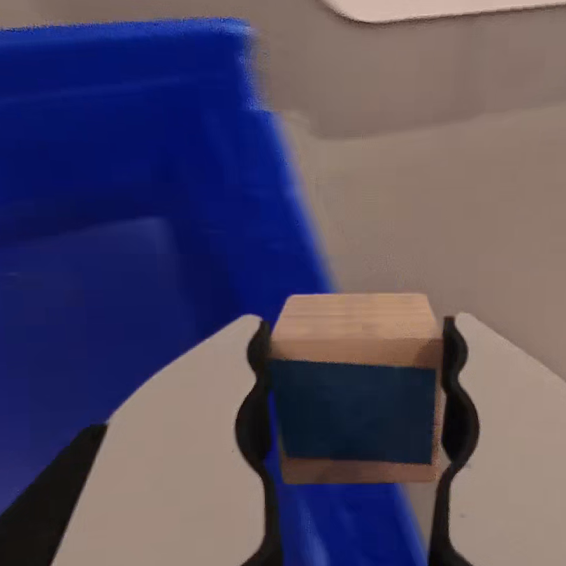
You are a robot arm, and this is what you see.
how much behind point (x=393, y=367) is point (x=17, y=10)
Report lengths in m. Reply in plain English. Point (x=17, y=10) sits 0.191 metres further back.
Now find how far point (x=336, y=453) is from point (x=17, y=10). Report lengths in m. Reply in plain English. The distance is about 0.280 metres.
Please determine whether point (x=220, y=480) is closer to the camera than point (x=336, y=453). Yes
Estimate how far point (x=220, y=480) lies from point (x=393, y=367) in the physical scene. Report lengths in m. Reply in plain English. I'd say 0.054 metres.
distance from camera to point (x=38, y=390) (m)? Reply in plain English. The depth is 0.271 metres.
